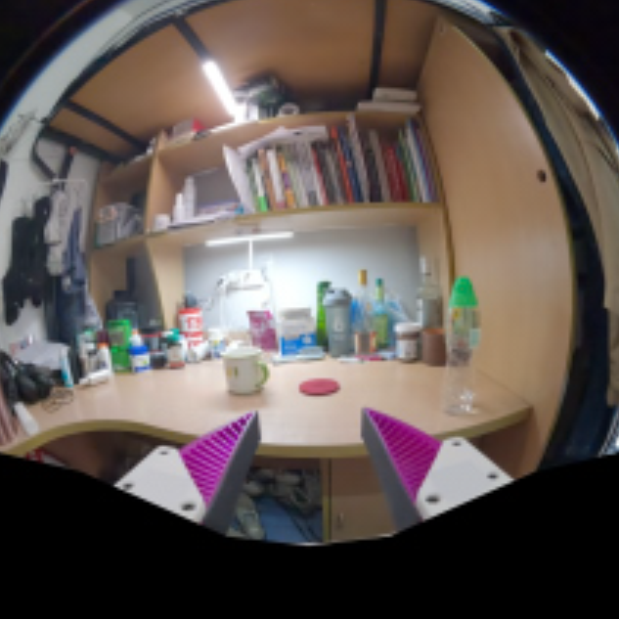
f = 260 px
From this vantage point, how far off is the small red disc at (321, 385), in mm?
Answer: 562 mm.
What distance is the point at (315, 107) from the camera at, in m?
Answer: 0.694 m.
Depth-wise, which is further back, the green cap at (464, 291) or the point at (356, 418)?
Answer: The point at (356, 418).
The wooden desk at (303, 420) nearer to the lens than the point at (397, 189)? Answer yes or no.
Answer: Yes.
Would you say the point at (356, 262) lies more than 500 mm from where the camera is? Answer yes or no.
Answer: Yes.
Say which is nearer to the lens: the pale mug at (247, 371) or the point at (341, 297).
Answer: The pale mug at (247, 371).
